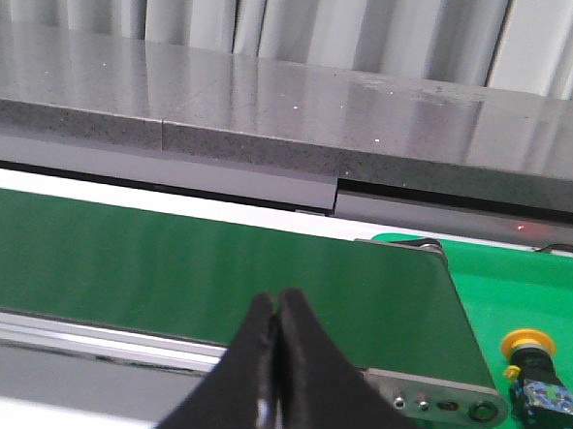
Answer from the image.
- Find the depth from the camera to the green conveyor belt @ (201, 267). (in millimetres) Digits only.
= 353
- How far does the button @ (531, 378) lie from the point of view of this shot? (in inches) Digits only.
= 14.0
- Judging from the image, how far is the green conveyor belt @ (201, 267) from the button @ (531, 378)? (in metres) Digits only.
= 0.251
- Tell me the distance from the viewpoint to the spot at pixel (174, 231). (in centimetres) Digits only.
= 39.5
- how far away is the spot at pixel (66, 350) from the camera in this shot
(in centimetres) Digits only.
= 29.3
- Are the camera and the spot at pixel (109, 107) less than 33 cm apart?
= No
